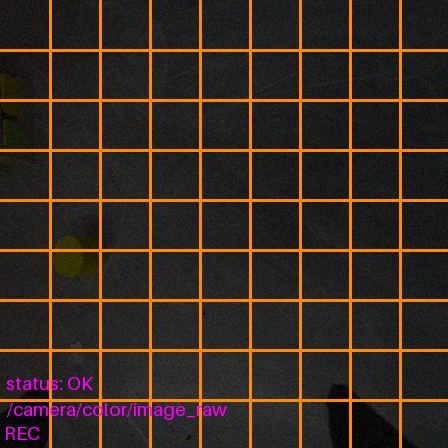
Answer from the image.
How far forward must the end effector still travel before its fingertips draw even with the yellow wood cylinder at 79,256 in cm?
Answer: 12.6 cm
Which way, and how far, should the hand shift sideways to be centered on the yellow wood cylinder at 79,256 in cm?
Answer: left: 8.0 cm
